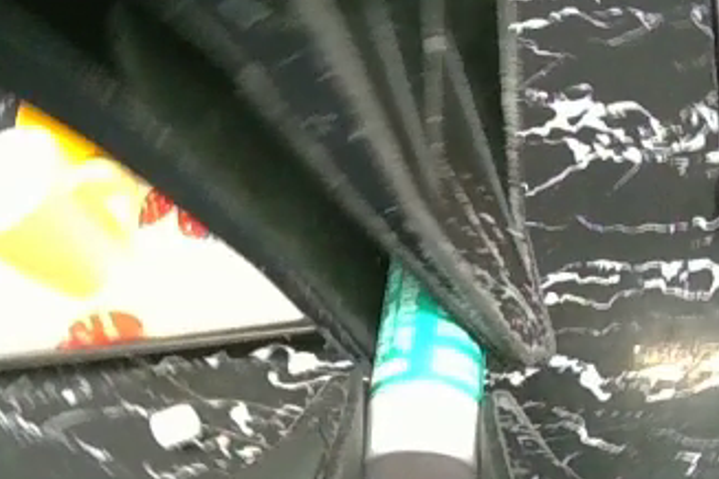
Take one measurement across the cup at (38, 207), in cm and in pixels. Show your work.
Real span ≈ 7.7 cm
Edges: (11, 263), (66, 153)
Span in the image = √((66 - 11)² + (263 - 153)²) = 123 px
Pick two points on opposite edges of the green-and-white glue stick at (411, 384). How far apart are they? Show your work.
Real span ≈ 1.8 cm
Edges: (371, 382), (483, 390)
Span in the image = √((483 - 371)² + (390 - 382)²) = 112 px
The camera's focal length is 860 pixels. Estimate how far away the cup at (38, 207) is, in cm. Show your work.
Distance = focal length · real span / span in the image = 860 · 7.7 / 123 = 53.8 cm
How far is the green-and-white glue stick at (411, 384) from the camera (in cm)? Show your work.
Distance = focal length · real span / span in the image = 860 · 1.8 / 112 = 13.8 cm
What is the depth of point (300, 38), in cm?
11.4
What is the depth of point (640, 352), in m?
0.47
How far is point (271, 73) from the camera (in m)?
0.12
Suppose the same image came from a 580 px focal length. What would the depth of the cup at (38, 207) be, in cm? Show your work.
Distance = focal length · real span / span in the image = 580 · 7.7 / 123 = 36.3 cm
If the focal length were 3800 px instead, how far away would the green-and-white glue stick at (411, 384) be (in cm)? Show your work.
Distance = focal length · real span / span in the image = 3800 · 1.8 / 112 = 61.1 cm
